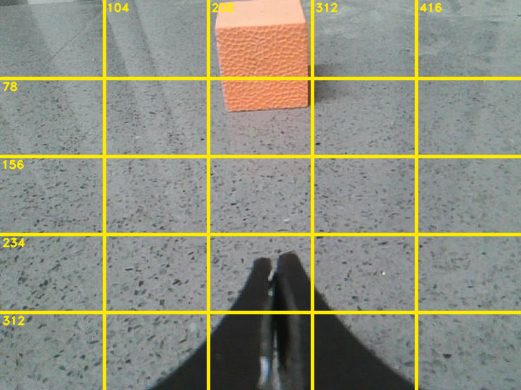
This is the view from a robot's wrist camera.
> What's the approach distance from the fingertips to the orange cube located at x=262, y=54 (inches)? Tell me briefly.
Approximately 7.6 in.
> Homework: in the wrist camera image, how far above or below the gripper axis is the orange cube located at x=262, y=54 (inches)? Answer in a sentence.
That's 1.8 in up, gripper frame.
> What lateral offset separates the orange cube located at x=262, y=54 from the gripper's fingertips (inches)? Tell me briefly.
Probably 0.5 in to the left.
